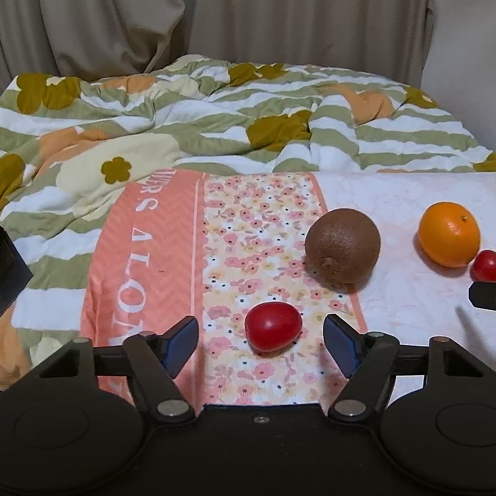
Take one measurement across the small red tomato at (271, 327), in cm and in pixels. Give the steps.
Physical size ≈ 3.5 cm
Endpoints: (246, 336), (301, 318)
Size in the image = √((301 − 246)² + (336 − 318)²) = 58 px
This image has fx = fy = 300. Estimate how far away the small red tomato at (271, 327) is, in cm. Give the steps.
Distance = focal length × physical size ÷ size in the image = 300 × 3.5 ÷ 58 = 18.1 cm
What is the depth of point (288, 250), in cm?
23.3
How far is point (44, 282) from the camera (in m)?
0.417
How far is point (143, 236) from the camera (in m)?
0.226
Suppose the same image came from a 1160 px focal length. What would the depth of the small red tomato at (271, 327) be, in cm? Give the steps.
Distance = focal length × physical size ÷ size in the image = 1160 × 3.5 ÷ 58 = 70.0 cm
